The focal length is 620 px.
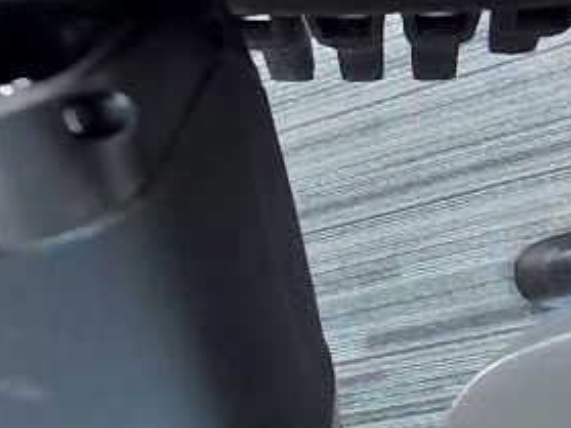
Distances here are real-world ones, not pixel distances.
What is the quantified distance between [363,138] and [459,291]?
18.2 cm

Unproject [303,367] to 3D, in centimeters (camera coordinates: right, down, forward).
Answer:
(0.2, 1.8, 7.4)

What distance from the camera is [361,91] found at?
2.085 feet

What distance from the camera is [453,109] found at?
0.594 meters

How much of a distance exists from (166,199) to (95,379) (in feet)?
0.054

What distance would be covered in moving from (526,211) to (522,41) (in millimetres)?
491

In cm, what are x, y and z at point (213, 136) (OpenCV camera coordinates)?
(-0.7, -0.7, 5.8)

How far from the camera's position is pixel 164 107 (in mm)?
53

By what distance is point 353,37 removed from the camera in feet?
0.358

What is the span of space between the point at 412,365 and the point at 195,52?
1.912ft

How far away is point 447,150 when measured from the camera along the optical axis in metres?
0.595

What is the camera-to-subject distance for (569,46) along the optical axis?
0.550 m

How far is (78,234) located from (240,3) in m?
0.034

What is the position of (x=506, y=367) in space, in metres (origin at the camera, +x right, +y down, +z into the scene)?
(0.055, 0.038, 0.151)

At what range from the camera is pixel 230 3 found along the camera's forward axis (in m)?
0.070

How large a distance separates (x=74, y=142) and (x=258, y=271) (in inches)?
0.94

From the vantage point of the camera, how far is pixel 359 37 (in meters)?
0.110

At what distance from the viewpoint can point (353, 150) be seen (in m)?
0.636
